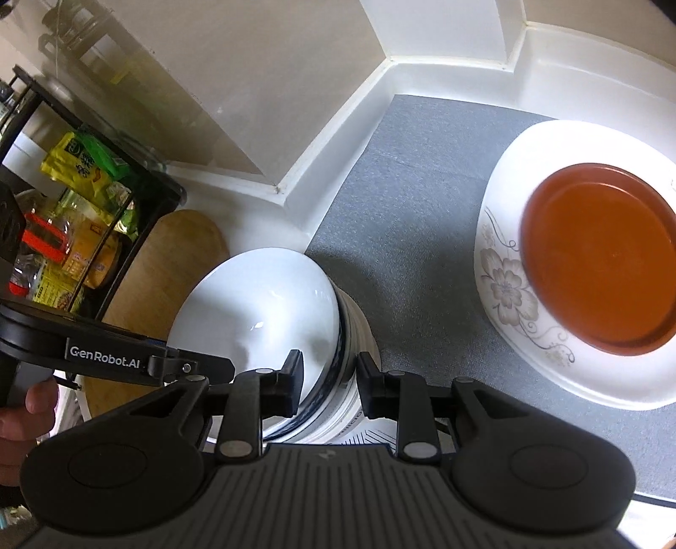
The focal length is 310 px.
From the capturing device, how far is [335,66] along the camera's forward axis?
26.0cm

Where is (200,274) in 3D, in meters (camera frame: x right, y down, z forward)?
(-0.148, -0.009, 0.345)

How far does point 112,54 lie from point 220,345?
0.818ft

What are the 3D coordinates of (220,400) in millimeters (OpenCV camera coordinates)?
(-32, 35, 85)

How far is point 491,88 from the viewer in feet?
0.835

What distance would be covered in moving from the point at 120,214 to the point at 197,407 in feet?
1.507

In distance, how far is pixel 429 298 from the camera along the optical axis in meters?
0.226

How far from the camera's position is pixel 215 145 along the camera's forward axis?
9.96 inches

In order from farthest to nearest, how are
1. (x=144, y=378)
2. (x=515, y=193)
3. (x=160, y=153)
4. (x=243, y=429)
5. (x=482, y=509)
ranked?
1. (x=160, y=153)
2. (x=515, y=193)
3. (x=144, y=378)
4. (x=243, y=429)
5. (x=482, y=509)

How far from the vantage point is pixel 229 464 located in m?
0.053

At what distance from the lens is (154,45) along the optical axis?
0.462 feet

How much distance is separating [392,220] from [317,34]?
19.2 cm

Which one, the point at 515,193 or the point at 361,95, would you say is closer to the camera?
the point at 515,193

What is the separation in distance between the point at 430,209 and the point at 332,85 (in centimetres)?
15.7

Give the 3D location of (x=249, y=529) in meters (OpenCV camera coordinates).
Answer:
(-0.012, 0.038, 0.036)

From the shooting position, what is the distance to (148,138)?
1.176ft

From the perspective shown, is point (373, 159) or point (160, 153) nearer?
point (373, 159)

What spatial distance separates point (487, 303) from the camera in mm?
174

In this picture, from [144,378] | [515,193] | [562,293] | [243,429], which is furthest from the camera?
[515,193]

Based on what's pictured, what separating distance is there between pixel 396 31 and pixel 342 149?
0.159 meters

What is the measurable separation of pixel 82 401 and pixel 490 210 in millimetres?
626

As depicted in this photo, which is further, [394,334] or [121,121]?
[121,121]

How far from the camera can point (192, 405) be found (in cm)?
7.1
